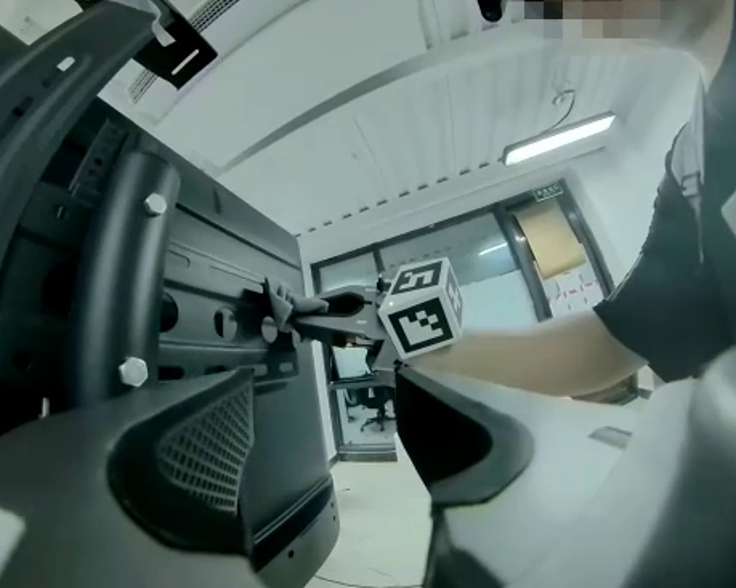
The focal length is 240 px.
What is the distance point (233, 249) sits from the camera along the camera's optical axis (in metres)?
0.35

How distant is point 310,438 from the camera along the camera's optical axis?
0.44m

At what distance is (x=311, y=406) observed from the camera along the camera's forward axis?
0.47 metres

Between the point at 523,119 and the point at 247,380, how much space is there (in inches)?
113.41

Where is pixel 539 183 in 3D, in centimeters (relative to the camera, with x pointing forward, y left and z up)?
(256.6, -217.5, 126.8)

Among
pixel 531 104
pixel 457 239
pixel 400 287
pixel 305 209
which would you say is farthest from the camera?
pixel 457 239

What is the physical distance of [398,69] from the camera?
1.10 m

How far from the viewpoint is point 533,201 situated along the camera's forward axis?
108.02 inches

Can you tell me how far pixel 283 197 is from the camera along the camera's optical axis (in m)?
2.29

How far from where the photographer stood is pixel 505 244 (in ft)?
9.45

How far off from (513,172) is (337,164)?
2.04m

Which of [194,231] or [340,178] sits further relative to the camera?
[340,178]

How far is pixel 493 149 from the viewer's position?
2234mm

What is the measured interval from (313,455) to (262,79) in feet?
4.80

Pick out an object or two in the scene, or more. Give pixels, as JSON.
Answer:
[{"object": "bracket", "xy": [24, 220]}]

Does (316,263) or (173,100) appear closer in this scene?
(173,100)

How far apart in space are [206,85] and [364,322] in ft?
4.48

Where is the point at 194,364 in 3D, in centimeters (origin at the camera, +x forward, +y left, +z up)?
(16.1, 13.3, -6.1)
